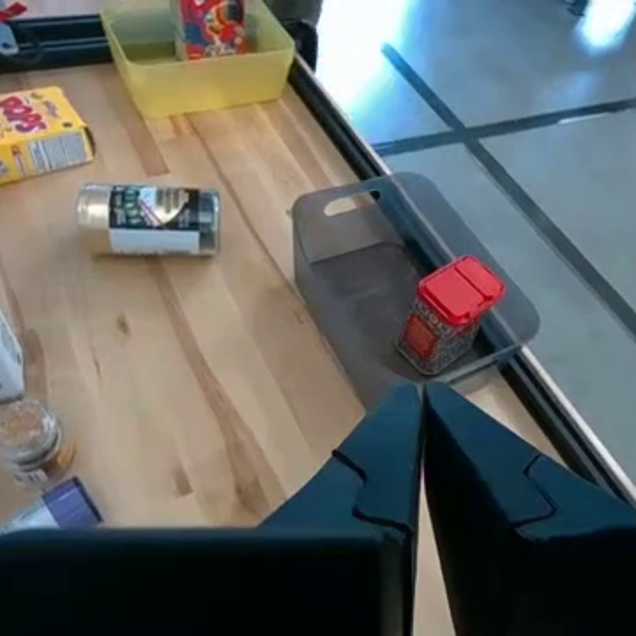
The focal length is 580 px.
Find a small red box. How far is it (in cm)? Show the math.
Pixel: (460, 292)
Edge pixels: (413, 365), (478, 262)
Apparent span = √((478 - 413)² + (365 - 262)²) = 122 px
True span ≈ 10.0 cm
Depth = focal length × true span / apparent span = 580 × 10.0 / 122 = 47.5 cm
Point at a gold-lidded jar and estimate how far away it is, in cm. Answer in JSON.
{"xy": [29, 442], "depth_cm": 34.5}
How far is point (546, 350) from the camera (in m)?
1.657
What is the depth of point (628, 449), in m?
1.509
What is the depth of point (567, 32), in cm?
292.0
